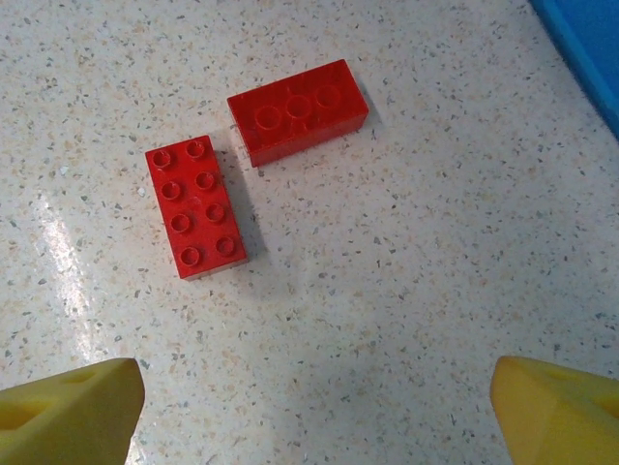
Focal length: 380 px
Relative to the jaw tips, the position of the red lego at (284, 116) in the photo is higher.
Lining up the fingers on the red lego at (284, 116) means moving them 0.015 metres to the left and 0.042 metres up.
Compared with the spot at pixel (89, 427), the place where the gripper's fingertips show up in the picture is higher.
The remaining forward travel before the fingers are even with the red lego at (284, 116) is 0.126 metres.
